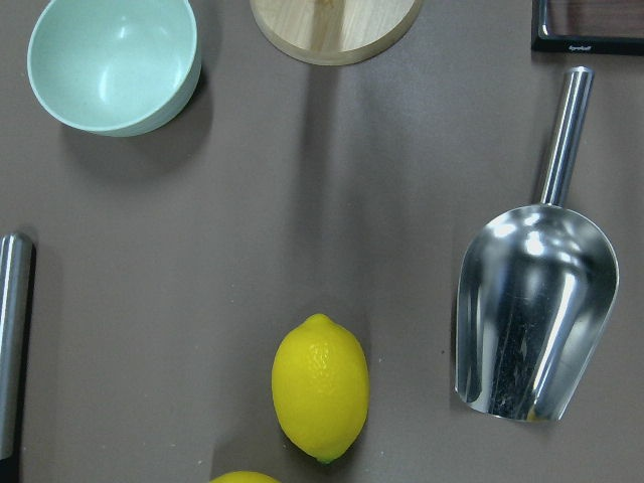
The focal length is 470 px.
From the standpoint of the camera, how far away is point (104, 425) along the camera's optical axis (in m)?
0.357

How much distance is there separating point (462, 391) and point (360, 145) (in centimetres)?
19.9

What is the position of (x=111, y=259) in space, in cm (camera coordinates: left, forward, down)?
(17.3, 37.9, 1.6)

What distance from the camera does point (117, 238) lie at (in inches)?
15.02

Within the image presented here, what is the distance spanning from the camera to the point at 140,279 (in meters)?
0.374

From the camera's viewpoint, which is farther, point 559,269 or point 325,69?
point 325,69

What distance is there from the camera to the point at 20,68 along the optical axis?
0.421 m

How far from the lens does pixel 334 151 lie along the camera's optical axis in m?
0.373

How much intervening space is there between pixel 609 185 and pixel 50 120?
18.11 inches

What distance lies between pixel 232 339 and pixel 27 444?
0.597ft

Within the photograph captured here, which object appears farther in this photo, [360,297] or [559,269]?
[360,297]

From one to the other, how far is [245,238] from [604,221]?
0.269 meters

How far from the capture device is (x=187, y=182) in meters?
0.383

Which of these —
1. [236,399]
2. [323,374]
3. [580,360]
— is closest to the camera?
[323,374]

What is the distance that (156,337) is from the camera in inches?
14.33

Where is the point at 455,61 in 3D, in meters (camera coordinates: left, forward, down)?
(-0.106, 0.373, -0.143)

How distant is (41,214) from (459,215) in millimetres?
344

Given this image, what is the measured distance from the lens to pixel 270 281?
361 millimetres

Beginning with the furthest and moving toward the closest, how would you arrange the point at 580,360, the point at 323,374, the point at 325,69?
the point at 325,69, the point at 580,360, the point at 323,374

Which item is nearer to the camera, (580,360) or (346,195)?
(580,360)

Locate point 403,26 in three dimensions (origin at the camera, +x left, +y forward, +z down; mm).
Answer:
(-65, 377, -173)

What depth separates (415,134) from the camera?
36.7 cm

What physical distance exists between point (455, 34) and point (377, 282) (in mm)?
211
